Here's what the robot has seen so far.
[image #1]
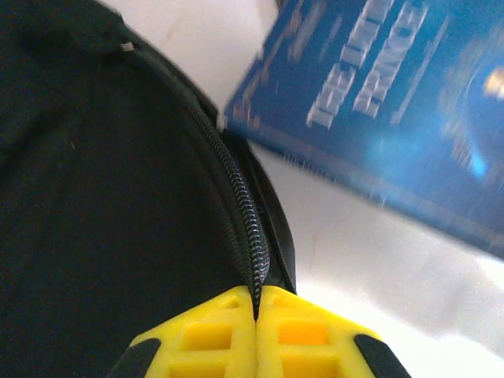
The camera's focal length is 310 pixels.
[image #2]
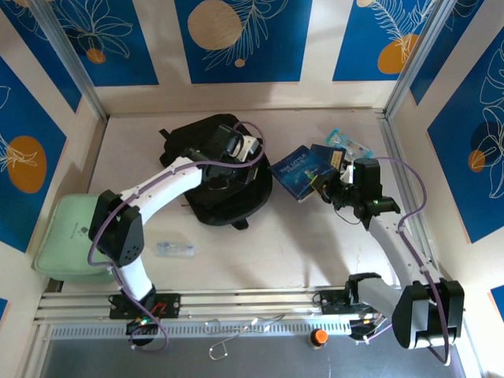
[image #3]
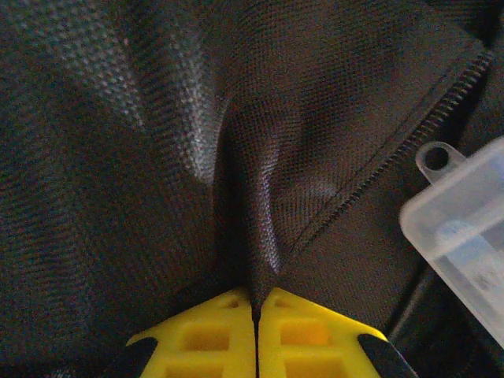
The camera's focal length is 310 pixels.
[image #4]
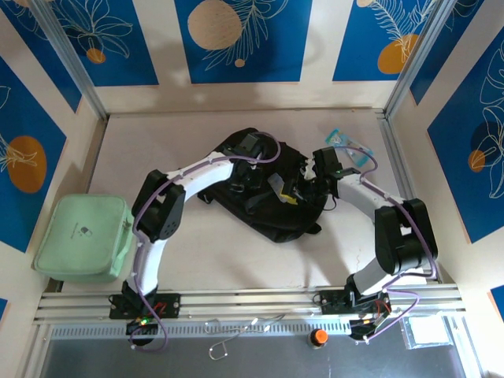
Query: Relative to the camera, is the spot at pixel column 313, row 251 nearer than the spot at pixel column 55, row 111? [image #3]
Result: no
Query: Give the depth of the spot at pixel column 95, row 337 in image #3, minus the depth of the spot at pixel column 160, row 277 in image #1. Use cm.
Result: -14.9 centimeters
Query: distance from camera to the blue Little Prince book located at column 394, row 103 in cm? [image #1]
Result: 16.0 centimeters
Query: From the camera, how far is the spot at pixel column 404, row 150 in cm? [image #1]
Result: 15.5 centimeters
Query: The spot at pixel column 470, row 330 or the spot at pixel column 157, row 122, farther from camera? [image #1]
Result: the spot at pixel column 470, row 330
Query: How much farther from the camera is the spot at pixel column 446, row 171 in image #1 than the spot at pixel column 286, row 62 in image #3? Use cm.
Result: 7.5 centimeters
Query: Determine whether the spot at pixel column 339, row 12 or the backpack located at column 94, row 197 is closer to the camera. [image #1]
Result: the spot at pixel column 339, row 12
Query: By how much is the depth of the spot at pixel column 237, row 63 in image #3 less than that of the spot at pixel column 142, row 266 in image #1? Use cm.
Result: 15.8 centimeters
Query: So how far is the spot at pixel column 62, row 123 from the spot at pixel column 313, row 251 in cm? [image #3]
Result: 8.0 centimeters
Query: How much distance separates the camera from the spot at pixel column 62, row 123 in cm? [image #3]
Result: 6.2 centimeters
